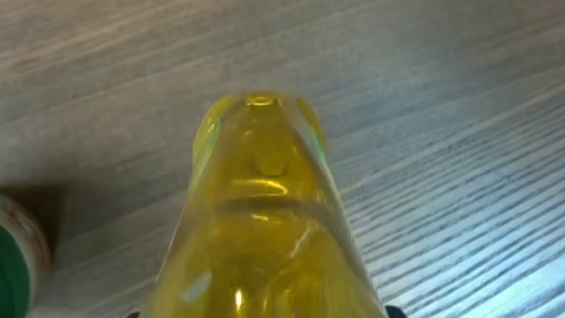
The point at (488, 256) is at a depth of 33 centimetres.
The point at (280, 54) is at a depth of 28 centimetres.
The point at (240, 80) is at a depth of 28 centimetres.
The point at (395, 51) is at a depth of 30 centimetres.
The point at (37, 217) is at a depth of 25 centimetres.
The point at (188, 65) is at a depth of 27 centimetres.
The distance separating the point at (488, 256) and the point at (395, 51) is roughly 14 centimetres.
